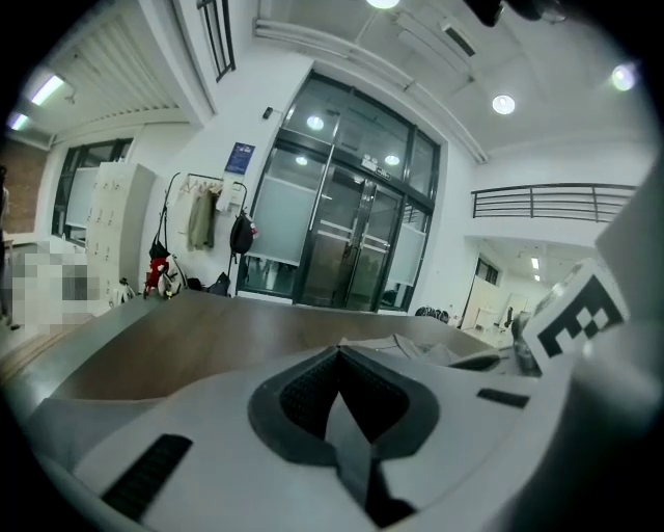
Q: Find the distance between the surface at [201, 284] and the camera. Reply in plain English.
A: Looking through the camera, the surface at [201, 284] is about 1.71 m away.
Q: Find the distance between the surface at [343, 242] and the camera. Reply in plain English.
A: Looking through the camera, the surface at [343, 242] is about 2.60 m away.
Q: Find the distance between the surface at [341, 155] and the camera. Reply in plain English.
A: Looking through the camera, the surface at [341, 155] is about 2.23 m away.
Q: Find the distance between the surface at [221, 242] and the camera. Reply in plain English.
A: Looking through the camera, the surface at [221, 242] is about 1.73 m away.
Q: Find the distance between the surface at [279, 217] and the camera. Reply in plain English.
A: Looking through the camera, the surface at [279, 217] is about 2.23 m away.
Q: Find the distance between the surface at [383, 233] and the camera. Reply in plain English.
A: Looking through the camera, the surface at [383, 233] is about 2.79 m away.
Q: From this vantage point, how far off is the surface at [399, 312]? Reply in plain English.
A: The camera sees the surface at [399, 312] at a depth of 3.23 m.
